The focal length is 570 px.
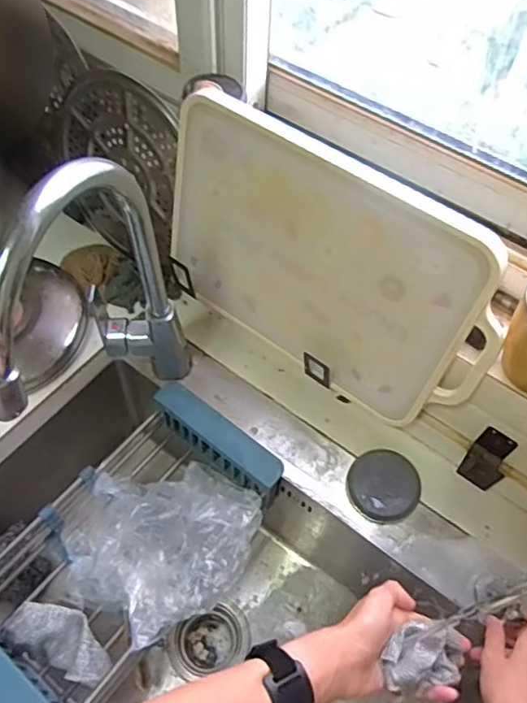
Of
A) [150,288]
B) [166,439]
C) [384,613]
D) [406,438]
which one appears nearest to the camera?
[384,613]

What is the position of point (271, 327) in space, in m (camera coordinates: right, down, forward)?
(0.010, -0.030, 0.721)

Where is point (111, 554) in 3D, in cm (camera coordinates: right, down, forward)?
(-17.2, 23.0, 64.8)

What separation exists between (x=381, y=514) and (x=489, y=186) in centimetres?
39.3

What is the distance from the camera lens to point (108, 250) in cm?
85.8

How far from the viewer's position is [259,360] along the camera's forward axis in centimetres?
78.0

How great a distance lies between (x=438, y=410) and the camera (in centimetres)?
68.1

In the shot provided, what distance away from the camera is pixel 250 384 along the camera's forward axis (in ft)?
2.51

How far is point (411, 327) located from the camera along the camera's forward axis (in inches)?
23.14

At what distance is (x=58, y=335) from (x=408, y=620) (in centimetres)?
53.6

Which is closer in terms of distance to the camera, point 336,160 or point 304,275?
point 336,160

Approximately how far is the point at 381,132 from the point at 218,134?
204 millimetres

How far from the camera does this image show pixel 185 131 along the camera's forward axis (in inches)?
24.75

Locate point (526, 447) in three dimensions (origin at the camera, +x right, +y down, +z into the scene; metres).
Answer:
(0.287, 0.105, 0.626)

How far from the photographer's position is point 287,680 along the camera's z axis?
16.24 inches

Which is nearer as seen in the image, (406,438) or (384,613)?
(384,613)

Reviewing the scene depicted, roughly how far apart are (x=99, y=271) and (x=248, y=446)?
336 millimetres

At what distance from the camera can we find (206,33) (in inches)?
25.37

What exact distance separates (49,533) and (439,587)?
0.47 meters

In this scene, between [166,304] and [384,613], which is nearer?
[384,613]

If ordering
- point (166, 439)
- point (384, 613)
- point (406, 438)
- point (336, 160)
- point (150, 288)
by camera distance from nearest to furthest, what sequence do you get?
1. point (384, 613)
2. point (336, 160)
3. point (150, 288)
4. point (406, 438)
5. point (166, 439)

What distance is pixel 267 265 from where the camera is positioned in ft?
2.17

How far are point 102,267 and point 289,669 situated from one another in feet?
1.96
